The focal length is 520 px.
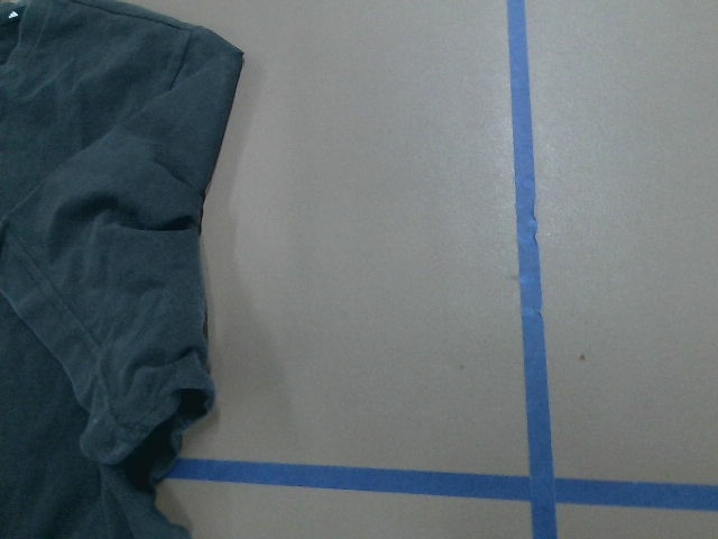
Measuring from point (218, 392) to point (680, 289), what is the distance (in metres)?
0.228

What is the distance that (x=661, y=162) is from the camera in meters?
0.261

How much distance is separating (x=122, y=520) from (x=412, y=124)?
0.811 ft

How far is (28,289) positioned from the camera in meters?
0.299

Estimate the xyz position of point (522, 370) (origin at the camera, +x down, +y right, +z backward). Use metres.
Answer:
(0.047, 0.075, -0.241)

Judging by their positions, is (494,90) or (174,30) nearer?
(494,90)

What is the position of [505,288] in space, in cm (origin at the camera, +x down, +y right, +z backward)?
(1.0, 7.1, -25.5)

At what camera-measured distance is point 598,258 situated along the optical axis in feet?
0.823

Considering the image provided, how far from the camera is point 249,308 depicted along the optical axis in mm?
275

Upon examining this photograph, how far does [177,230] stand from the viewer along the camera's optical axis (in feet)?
0.910

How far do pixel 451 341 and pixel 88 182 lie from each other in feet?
0.733

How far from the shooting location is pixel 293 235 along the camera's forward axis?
285 millimetres

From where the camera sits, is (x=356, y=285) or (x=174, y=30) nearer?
(x=356, y=285)

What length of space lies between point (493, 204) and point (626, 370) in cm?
10.1

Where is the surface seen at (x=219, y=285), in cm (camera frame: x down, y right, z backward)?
(1.0, -7.7, -28.3)

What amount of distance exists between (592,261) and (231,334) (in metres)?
0.185

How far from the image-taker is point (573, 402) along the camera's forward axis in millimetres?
232

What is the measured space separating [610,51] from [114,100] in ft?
0.991

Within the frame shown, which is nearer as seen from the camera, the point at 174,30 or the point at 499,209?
the point at 499,209

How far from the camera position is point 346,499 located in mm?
236

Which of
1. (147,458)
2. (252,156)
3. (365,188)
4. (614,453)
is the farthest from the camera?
(252,156)

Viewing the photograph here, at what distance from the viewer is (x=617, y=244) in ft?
0.825

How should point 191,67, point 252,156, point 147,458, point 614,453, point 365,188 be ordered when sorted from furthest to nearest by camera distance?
1. point 191,67
2. point 252,156
3. point 365,188
4. point 147,458
5. point 614,453
